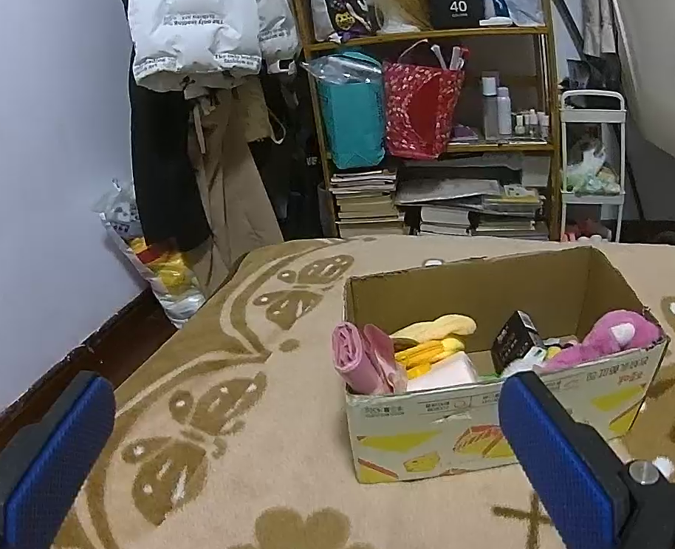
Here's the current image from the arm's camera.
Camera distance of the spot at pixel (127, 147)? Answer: Roughly 127.7 cm
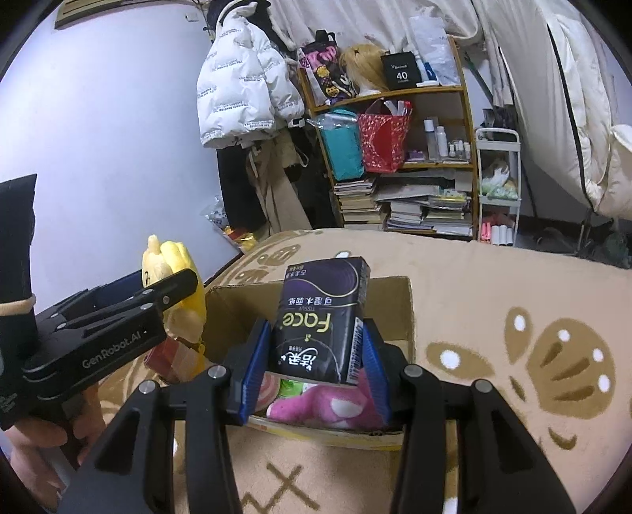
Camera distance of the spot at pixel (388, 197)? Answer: Roughly 107.5 cm
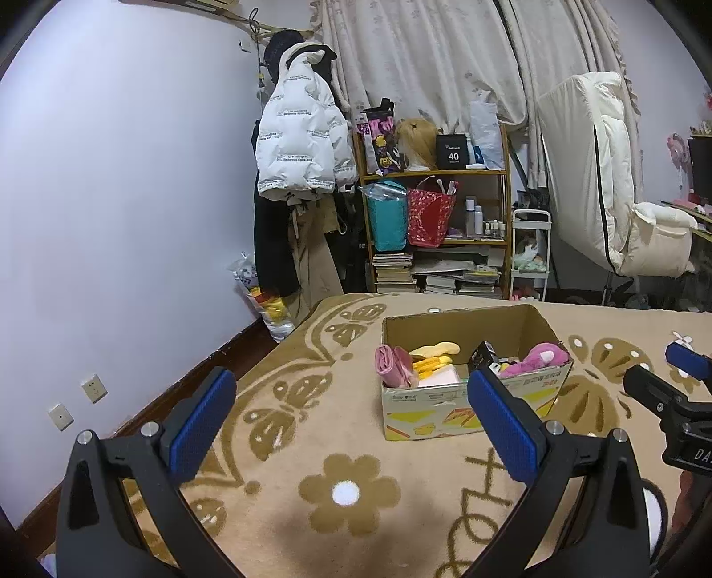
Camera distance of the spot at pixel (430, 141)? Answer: Roughly 109.0 cm
